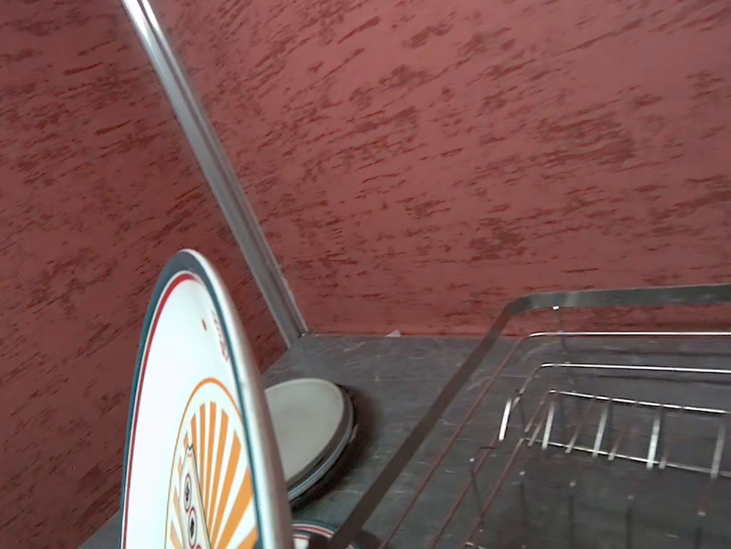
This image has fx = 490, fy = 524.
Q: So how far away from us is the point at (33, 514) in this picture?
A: 59.2 centimetres.
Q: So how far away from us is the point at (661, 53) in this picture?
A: 45.0 centimetres.
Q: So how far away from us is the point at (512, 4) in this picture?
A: 48.6 centimetres.
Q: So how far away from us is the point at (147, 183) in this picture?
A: 75.1 centimetres.
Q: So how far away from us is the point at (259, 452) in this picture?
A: 7.5 centimetres.
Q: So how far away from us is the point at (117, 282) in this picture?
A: 70.3 centimetres.
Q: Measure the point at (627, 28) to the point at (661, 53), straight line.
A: 3.2 centimetres.
